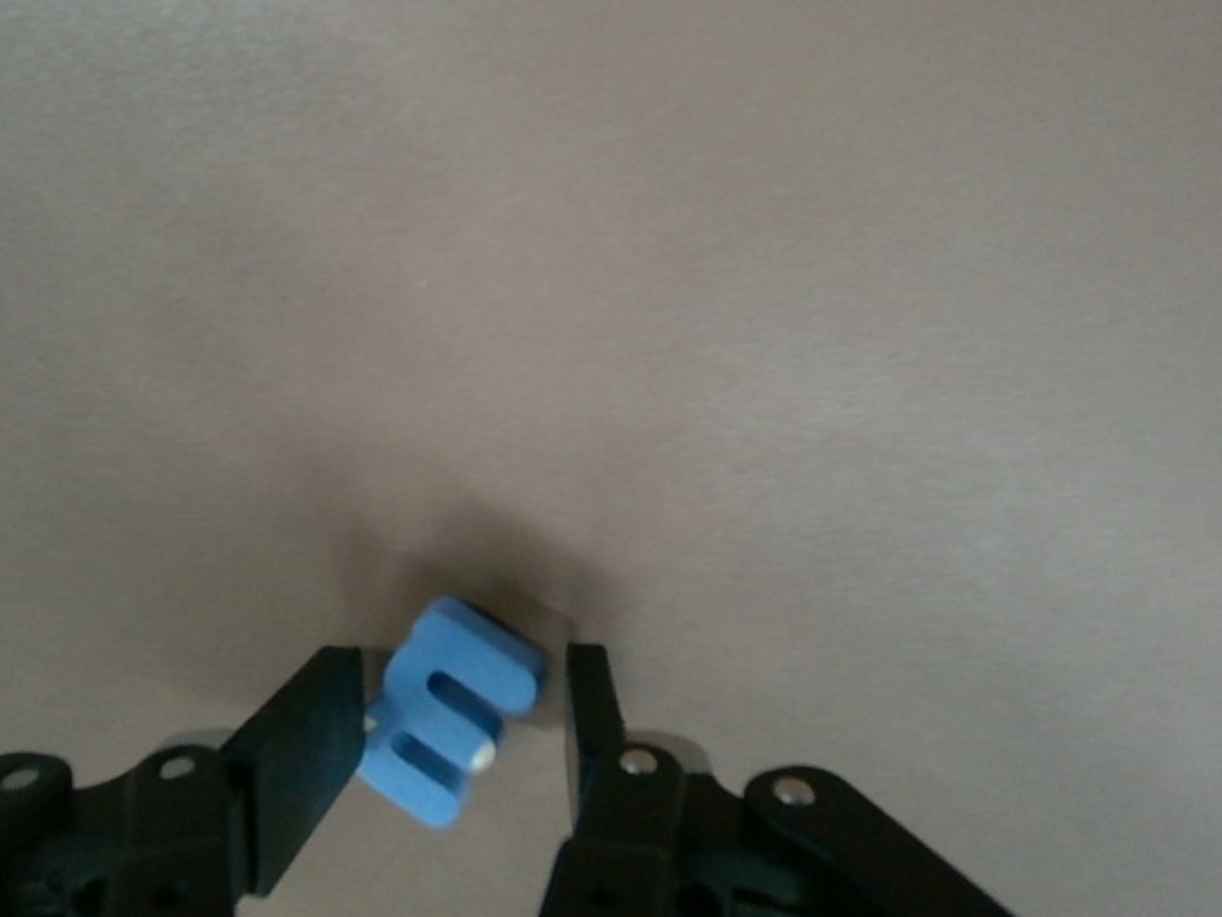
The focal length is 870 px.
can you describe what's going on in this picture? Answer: a black two-fingered gripper is reaching in from the bottom of the view, with a small blue piece sitting between its fingers. the rest of the view is a plain, greyish-beige surface with a soft shadow near the gripper.
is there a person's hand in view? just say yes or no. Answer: no
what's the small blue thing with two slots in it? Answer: it looks like a chunky toy letter or number, maybe a b or an 8.
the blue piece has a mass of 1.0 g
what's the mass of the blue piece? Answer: 1.0 g
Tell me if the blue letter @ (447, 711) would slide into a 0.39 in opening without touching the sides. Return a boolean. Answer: false
